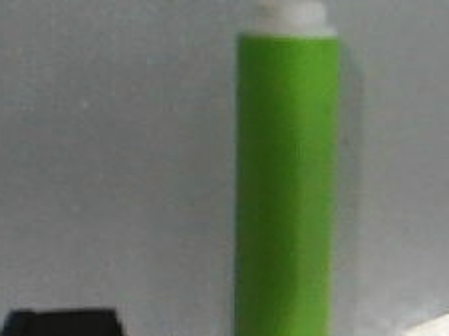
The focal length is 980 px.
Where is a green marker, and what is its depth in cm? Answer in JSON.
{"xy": [287, 98], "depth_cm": 14.7}
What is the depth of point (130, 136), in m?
0.16
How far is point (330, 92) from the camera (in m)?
0.15
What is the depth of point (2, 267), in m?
0.16
